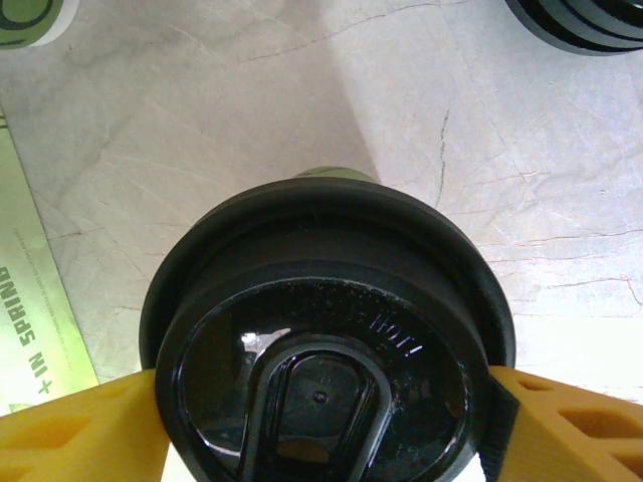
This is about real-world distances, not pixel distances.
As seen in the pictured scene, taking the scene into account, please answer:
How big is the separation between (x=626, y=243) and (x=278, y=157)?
0.173 meters

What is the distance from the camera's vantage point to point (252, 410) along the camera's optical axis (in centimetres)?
7.9

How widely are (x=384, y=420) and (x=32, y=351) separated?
186mm

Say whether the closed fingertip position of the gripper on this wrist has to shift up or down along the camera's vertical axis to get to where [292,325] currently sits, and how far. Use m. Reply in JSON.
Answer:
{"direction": "up", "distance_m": 0.019}

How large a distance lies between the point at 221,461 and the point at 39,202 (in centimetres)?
17.9

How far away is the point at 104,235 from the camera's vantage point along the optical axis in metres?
0.204

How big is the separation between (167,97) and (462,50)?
13.1 centimetres

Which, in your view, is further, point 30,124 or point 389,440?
point 30,124

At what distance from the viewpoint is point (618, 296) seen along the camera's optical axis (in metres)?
0.200

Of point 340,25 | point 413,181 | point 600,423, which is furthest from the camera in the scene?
point 413,181

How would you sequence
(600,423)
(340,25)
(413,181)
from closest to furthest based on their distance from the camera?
(600,423)
(340,25)
(413,181)

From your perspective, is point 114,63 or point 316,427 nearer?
point 316,427

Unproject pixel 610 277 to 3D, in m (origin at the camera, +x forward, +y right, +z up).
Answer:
(0.197, 0.148, -0.018)

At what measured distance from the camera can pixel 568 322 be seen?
8.16 inches

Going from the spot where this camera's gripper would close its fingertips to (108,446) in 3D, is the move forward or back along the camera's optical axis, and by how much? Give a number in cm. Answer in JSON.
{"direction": "back", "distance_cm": 2.8}

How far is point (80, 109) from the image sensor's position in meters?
0.183

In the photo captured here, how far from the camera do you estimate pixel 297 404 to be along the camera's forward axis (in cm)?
8.2

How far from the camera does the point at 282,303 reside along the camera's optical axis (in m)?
0.075

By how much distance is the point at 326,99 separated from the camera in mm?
175

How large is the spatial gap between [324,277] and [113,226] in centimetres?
17.0

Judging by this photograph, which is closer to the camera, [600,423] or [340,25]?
[600,423]

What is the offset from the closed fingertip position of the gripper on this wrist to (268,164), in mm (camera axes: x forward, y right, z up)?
(94, -24, 72)

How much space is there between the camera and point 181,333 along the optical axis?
0.246 ft

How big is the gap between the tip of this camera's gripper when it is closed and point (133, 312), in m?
0.165

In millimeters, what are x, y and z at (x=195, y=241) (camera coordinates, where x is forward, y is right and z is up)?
(86, -26, 0)

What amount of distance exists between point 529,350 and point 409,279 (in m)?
0.182

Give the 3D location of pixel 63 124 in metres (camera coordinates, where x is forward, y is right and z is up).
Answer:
(0.185, -0.120, 0.056)
